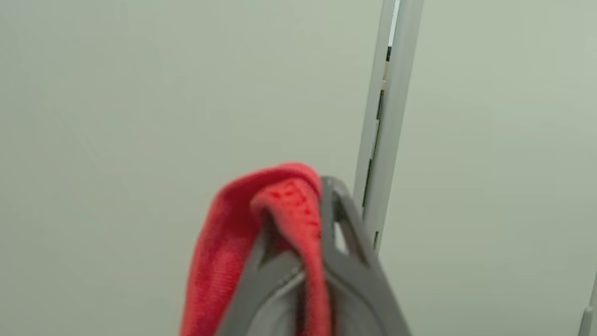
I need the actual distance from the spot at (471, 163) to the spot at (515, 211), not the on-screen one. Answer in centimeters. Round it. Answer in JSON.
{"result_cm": 22}
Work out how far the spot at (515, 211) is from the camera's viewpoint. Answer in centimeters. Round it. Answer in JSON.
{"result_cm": 110}
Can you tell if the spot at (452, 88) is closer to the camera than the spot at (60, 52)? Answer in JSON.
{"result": false}
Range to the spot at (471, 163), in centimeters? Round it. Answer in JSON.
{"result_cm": 97}
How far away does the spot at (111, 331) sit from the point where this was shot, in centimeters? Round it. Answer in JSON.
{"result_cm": 59}
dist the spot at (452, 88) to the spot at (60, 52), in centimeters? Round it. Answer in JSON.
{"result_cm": 65}
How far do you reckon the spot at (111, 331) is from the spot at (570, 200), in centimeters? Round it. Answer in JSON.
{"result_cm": 113}
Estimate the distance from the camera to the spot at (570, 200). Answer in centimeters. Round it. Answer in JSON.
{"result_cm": 125}
